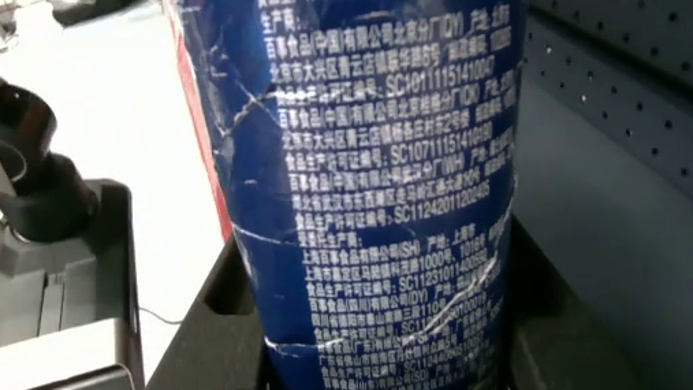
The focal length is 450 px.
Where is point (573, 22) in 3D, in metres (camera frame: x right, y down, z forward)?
(0.188, -0.143, 0.376)

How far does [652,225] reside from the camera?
11.72 inches

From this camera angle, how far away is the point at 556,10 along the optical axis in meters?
0.39

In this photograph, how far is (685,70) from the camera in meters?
0.31

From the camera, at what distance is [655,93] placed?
1.042 ft

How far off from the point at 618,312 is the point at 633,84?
0.17m

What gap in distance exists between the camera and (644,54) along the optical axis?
33.0cm

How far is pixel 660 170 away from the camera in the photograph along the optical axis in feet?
1.06

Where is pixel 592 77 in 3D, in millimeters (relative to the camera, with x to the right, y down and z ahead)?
(195, -93, 361)

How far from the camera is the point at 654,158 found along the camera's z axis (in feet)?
1.07

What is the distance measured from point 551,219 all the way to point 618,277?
52 mm

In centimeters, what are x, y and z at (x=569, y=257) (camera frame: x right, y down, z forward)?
(13.9, 3.9, 28.3)

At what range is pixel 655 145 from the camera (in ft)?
1.06

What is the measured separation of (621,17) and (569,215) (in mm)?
158

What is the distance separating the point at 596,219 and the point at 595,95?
0.379 ft

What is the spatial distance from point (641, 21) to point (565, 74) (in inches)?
2.68

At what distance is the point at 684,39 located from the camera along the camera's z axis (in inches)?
11.90
